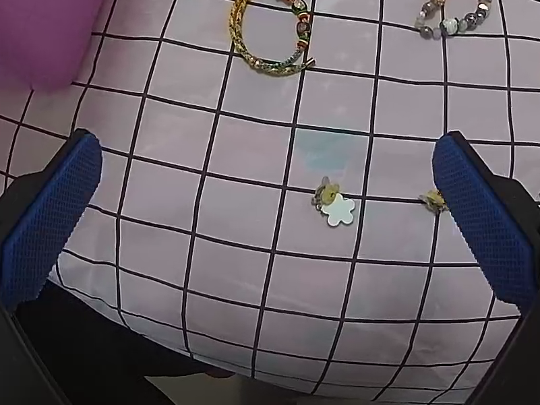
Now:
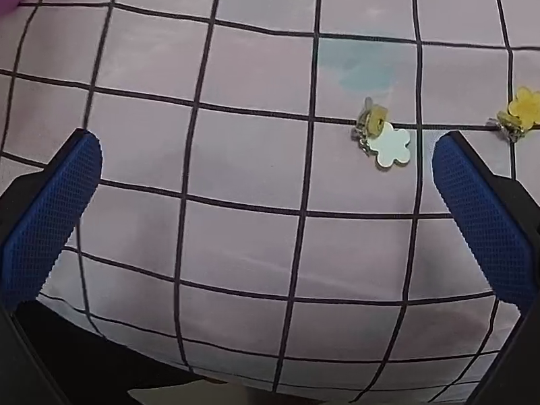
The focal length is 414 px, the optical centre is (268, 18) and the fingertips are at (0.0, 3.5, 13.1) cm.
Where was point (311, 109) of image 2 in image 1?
[284, 180]
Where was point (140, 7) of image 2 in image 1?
[165, 97]
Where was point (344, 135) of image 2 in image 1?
[306, 201]
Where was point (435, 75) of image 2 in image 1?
[381, 160]
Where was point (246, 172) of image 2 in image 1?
[235, 221]
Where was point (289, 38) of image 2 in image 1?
[274, 127]
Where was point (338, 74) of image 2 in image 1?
[307, 156]
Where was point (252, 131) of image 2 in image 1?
[241, 193]
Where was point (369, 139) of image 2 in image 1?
[323, 205]
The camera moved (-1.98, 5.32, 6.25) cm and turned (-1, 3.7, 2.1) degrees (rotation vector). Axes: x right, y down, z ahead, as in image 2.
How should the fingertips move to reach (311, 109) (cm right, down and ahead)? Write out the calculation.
In image 1: (284, 180)
Lens distortion: too large to triangulate
Depth ≈ 16.8 cm
Right of the camera = (x - centre x) * depth / focal length = (311 - 268) * 16.8 / 414 = 1.7 cm
Down from the camera = (y - centre y) * depth / focal length = (109 - 18) * 16.8 / 414 = 3.7 cm
Offset = (right, down, depth) - fingertips = (1.7, 3.7, 16.8) - (0.0, 3.5, 13.1) = (1.7, 0.2, 3.7) cm
Is that point where the fingertips would close? no
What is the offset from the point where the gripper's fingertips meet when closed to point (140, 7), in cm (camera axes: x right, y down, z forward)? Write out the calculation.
In image 1: (165, 97)
Lens distortion: small
Without the rotation = (165, 97) rotated by (1, -3.7, -2.1) degrees = (139, 95)
Parallax in y = 95 - 7 = 88 px
Pixels from centre = 95 - 18 = 77 px
Depth = (focal length * move down - pixels from centre * move ahead) / parallax = (414 * 5.32 - 77 * 6.25) / 88 = (2202.48 - 481.25) / 88 = 1721.23 / 88 = 19.6 cm
Right of the camera ≈ -6.2 cm
Down from the camera ≈ -0.5 cm
Offset = (right, down, depth) - fingertips = (-6.2, -0.5, 19.6) - (0.0, 3.5, 13.1) = (-6.2, -4.0, 6.5) cm
Is that point where the fingertips would close? no
